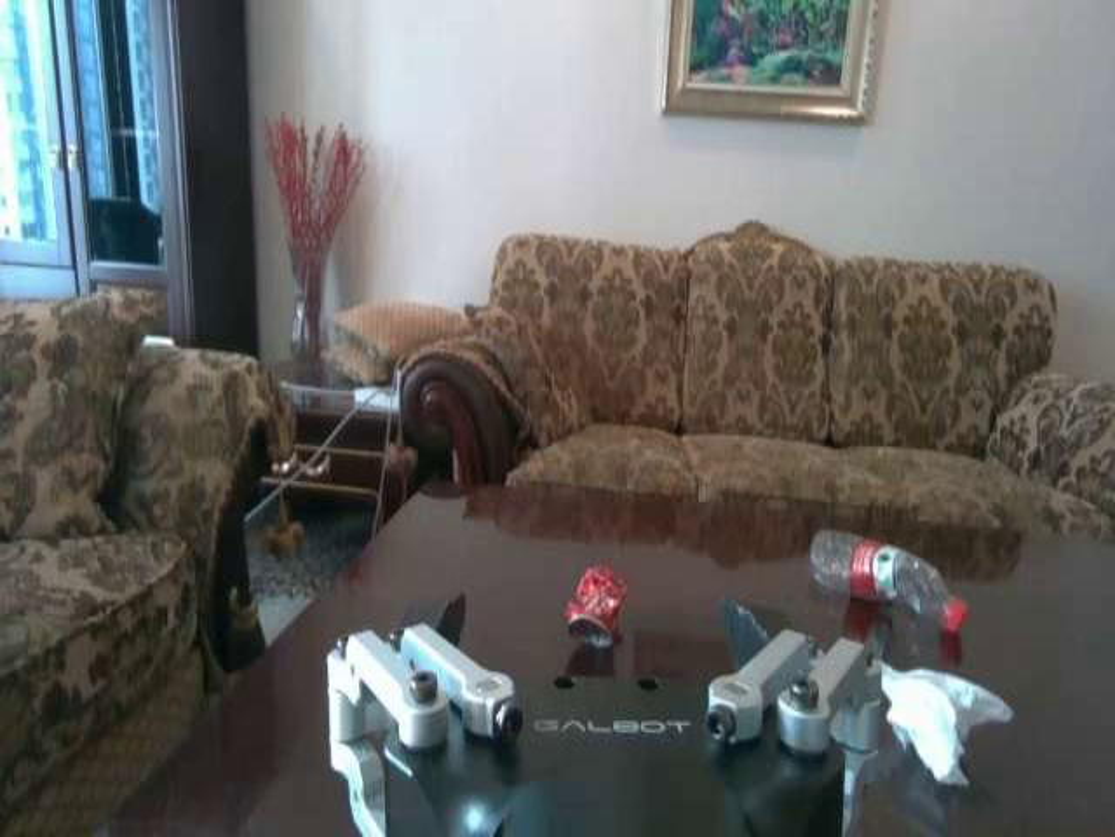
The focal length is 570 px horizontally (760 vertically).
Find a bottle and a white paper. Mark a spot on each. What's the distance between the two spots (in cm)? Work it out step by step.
Bottle: at (880, 572), depth: about 77.5 cm
White paper: at (941, 715), depth: about 50.5 cm
Offset in the image plane: about 10.4 cm
Depth offset = 77.5 - 50.5 = 27.0 cm
Distance = sqrt(offset in the image plane^2 + depth offset^2) = sqrt(10.4^2 + 27.0^2) = 28.9 cm
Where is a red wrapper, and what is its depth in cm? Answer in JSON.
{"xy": [598, 598], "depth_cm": 66.3}
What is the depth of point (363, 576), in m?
0.738
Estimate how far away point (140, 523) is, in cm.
107.0
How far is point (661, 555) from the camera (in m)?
0.881
